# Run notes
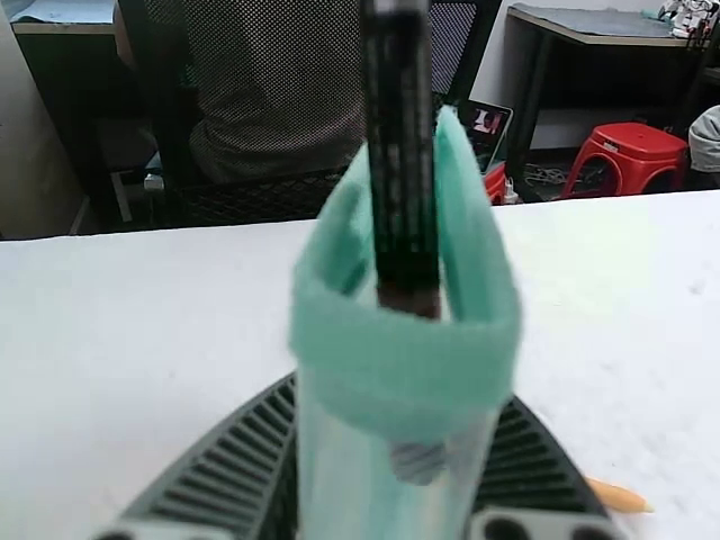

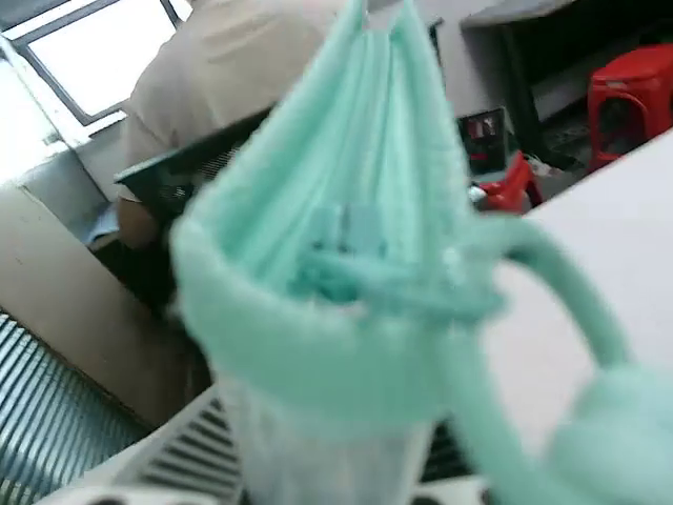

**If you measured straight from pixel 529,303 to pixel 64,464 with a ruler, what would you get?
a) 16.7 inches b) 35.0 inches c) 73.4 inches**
b

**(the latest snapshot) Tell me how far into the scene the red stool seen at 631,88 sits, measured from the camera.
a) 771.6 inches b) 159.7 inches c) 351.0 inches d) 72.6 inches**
d

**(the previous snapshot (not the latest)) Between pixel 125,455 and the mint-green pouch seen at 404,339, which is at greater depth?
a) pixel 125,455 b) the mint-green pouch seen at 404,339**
a

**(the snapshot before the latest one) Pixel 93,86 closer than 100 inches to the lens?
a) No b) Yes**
b

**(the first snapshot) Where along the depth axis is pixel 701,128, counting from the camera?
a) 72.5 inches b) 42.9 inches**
a

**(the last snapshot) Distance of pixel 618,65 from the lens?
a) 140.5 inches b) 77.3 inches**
b

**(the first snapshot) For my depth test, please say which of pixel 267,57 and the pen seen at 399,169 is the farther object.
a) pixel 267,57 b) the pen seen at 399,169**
a

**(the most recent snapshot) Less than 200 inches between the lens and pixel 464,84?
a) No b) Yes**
b

